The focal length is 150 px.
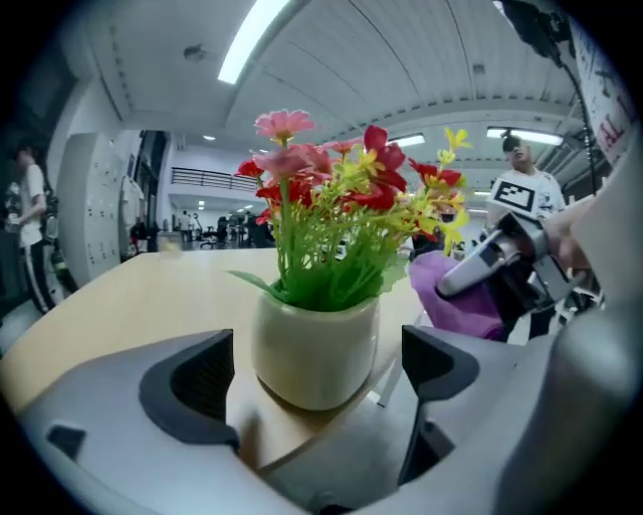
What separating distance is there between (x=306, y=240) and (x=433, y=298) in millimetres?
145

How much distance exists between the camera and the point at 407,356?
3.49 inches

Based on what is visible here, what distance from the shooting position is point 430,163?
9.953 feet

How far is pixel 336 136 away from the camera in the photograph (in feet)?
8.889

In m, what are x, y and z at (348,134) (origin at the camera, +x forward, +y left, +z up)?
(2.520, -0.520, 2.410)

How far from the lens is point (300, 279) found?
122 mm

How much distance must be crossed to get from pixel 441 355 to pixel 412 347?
0.026 meters

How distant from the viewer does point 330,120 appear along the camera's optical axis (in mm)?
2208

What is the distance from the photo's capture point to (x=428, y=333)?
0.081 metres

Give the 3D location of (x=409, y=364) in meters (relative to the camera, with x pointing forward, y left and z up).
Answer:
(0.084, -0.061, -0.077)

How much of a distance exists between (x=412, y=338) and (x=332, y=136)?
3.683 meters

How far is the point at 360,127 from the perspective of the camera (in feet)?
7.482

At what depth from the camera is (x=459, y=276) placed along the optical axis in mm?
126
